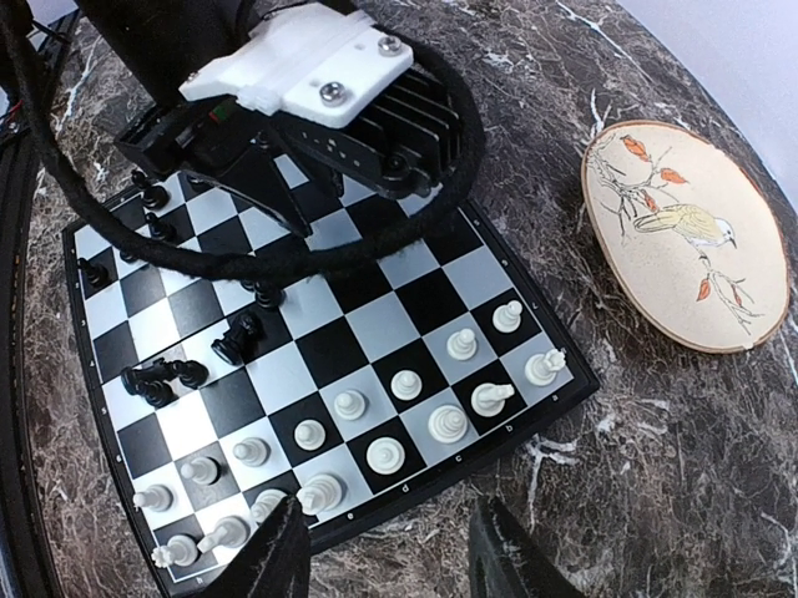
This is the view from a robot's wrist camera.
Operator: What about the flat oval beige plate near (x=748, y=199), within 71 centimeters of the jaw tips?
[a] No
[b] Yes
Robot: b
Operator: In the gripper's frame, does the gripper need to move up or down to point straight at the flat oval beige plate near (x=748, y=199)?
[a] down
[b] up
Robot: b
